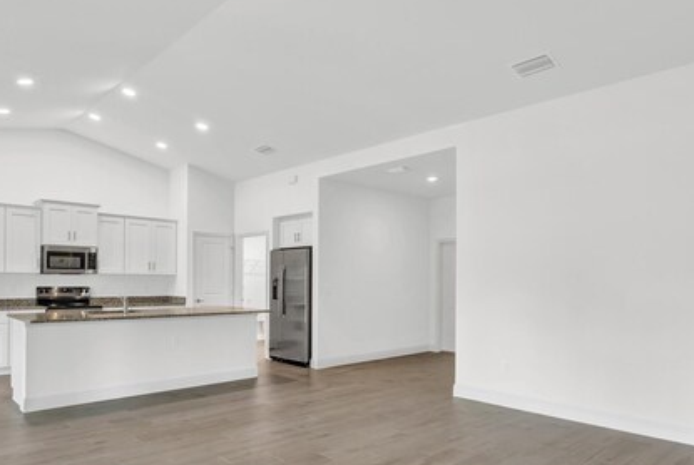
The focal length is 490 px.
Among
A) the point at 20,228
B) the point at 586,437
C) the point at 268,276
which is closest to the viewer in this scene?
the point at 586,437

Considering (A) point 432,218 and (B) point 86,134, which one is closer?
(B) point 86,134

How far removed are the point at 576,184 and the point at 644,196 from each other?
1.83 ft

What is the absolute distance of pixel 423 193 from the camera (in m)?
8.65

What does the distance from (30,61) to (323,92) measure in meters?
2.89

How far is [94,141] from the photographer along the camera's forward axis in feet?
25.4

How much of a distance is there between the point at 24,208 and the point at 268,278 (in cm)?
371

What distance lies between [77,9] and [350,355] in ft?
18.3

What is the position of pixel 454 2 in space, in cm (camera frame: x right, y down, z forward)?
(76, -166, 390)

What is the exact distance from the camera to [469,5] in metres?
3.92

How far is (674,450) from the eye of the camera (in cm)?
391

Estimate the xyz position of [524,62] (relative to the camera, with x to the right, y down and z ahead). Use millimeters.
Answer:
(1469, -1408, 4514)

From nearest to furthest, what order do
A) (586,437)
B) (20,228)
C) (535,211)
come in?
1. (586,437)
2. (535,211)
3. (20,228)

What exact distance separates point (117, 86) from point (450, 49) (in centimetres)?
380

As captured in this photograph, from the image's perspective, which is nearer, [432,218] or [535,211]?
[535,211]

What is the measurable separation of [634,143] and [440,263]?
472cm

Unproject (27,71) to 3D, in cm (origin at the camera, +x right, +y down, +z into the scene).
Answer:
(-323, -162, 487)

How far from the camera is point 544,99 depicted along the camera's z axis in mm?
5052

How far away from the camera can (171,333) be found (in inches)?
213

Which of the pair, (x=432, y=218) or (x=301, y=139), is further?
(x=432, y=218)

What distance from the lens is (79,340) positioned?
468 centimetres

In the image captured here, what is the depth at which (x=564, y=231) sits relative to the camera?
16.1 ft

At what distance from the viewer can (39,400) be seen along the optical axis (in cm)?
436
